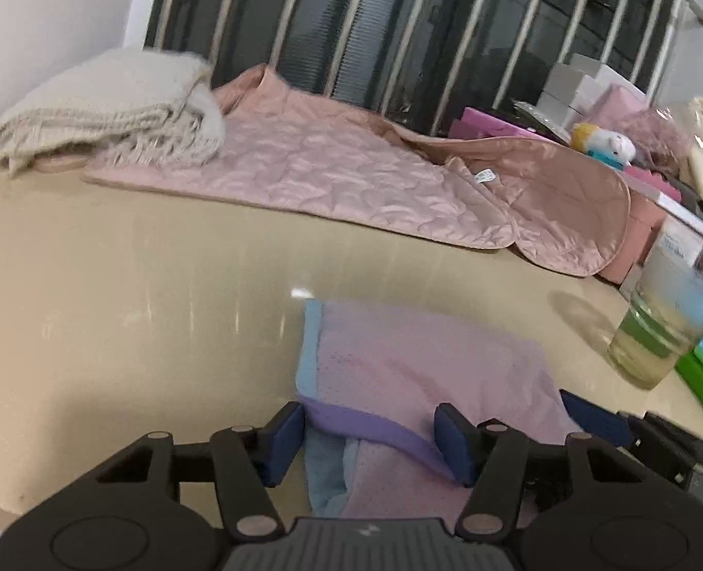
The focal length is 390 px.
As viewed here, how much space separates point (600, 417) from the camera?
0.170 m

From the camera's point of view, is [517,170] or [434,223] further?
[517,170]

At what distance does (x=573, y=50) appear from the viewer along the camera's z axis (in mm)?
752

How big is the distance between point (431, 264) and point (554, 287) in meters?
0.153

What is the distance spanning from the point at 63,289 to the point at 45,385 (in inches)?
3.27

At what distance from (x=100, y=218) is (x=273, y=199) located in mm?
168

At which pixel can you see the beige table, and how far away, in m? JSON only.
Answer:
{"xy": [139, 303], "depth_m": 0.208}

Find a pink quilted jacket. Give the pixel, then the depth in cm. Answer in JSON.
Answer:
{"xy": [371, 184], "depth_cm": 47.5}

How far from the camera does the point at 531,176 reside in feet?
1.953

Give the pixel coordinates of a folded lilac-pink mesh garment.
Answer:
(423,365)

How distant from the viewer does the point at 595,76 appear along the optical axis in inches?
24.69

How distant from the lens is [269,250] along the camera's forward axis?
294 millimetres

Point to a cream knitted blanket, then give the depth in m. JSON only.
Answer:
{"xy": [108, 117], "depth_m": 0.353}

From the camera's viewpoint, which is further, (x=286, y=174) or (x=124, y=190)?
(x=286, y=174)

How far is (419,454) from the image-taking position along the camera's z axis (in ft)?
0.449

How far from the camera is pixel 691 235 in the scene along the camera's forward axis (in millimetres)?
363

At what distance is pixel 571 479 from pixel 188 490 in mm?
132

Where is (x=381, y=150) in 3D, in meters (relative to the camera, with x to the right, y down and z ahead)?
(0.051, -0.244, 0.668)

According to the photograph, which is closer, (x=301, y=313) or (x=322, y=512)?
(x=322, y=512)

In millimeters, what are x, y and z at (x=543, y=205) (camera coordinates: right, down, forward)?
(299, -130, 547)

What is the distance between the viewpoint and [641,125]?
479mm
